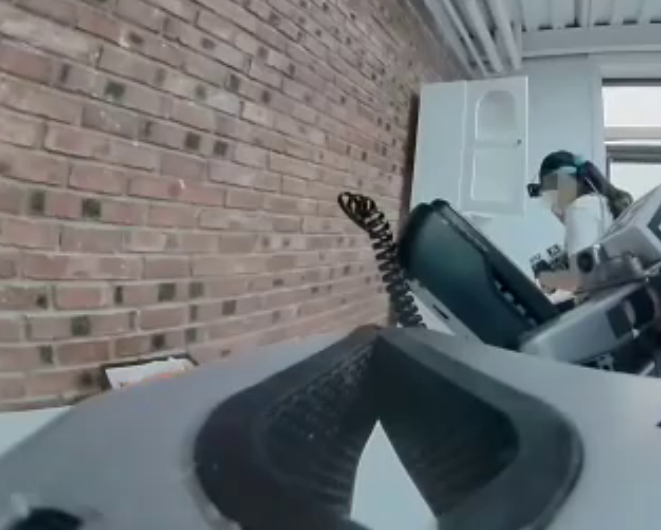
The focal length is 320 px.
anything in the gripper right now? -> No, it looks empty
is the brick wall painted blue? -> No, the bricks are a reddish-brown colour.
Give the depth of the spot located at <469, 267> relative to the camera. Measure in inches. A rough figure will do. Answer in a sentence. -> The spot located at <469, 267> sits about 8 inches away.
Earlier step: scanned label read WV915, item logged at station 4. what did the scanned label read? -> WV915
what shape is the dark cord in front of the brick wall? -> It's coiled into a spiral, like a spring.
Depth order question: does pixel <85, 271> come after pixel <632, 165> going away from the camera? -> Nope
